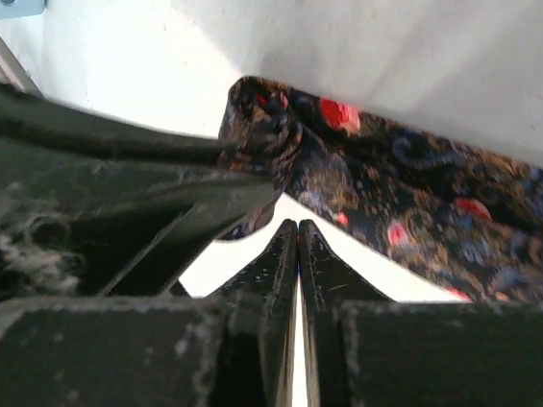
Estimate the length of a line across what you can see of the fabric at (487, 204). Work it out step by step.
True span ≈ 4.6 cm
Edges: (446, 287), (510, 158)
Span in pixels = √((510 - 446)² + (287 - 158)²) = 144 px
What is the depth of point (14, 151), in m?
0.078
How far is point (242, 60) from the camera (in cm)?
17.3
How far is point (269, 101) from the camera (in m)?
0.162
